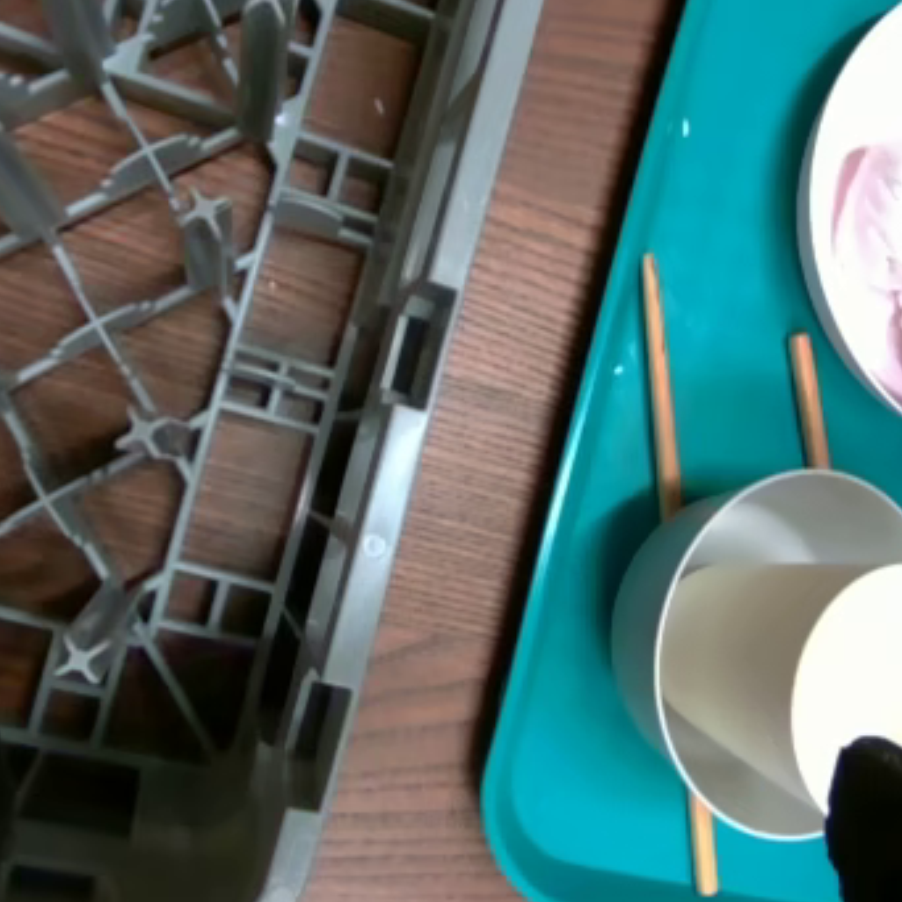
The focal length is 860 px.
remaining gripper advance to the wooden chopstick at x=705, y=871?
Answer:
~15.1 centimeters.
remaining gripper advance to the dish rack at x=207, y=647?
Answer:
~15.3 centimeters.
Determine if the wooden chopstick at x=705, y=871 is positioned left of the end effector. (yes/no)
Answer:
No.
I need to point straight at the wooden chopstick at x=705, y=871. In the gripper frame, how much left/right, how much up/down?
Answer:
10.6 centimeters right / 20.6 centimeters down.
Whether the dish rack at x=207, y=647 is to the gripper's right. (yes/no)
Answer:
No.
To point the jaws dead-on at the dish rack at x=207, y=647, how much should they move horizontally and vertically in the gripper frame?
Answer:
7.0 centimeters left / 10.3 centimeters down.
